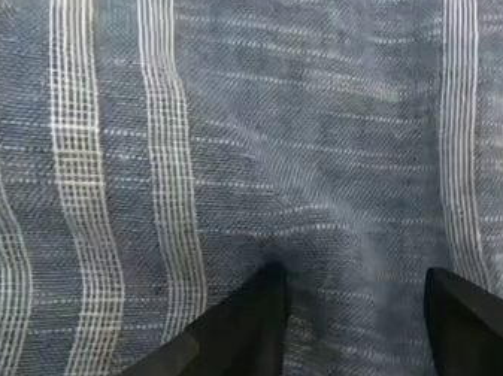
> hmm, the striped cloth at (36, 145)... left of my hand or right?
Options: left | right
left
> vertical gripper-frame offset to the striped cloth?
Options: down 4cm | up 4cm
up 4cm
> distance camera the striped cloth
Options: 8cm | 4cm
8cm
